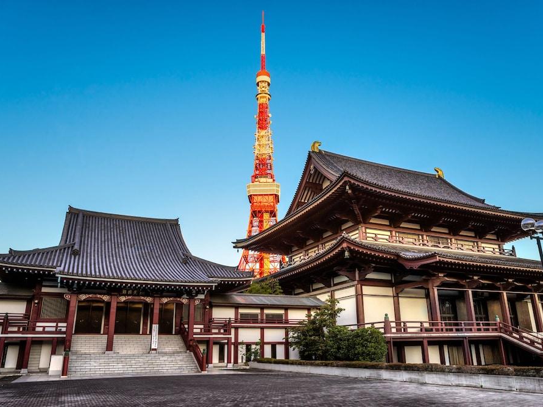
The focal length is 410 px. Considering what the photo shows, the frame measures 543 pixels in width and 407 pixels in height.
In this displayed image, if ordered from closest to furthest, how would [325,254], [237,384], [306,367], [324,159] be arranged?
[237,384] < [306,367] < [325,254] < [324,159]

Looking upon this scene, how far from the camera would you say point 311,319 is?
2457cm

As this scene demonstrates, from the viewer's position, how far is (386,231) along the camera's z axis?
29.5 m

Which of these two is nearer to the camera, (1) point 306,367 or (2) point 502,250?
(1) point 306,367

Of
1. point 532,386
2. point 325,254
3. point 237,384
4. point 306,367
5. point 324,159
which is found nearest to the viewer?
point 532,386

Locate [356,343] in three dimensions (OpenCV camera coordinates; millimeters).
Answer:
(4378, 7255, 21383)

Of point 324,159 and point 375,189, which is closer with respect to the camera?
point 375,189

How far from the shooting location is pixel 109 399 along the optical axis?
12127mm

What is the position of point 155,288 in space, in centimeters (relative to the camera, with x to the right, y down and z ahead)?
(-704, 517, 2526)

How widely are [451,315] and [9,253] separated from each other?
27.9 metres

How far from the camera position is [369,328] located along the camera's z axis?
2160cm

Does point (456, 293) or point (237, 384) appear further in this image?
point (456, 293)

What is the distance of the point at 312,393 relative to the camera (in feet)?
42.5

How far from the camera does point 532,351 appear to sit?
22.8 metres

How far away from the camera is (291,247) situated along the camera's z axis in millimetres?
37740

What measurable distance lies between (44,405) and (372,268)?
18.8m

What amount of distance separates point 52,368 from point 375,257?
59.8 feet

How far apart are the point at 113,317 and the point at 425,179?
2949cm

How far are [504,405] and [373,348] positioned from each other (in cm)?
1102

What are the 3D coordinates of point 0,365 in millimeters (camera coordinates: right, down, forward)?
(-14875, 8899, 22876)

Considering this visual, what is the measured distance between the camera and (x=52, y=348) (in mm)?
22939

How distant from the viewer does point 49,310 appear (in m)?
24.3

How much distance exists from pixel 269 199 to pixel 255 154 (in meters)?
9.78
